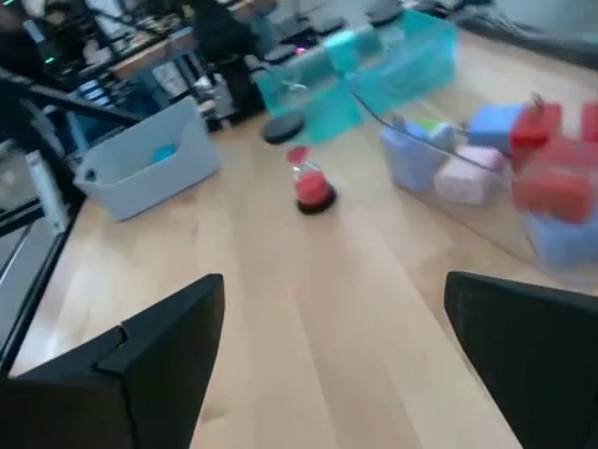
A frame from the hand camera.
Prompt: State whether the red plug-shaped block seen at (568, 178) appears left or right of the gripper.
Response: Right

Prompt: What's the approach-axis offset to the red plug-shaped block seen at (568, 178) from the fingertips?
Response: 155 millimeters

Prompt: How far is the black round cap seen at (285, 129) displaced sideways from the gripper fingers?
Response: 32 millimeters left

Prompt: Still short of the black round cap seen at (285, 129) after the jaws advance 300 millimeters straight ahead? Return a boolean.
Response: True

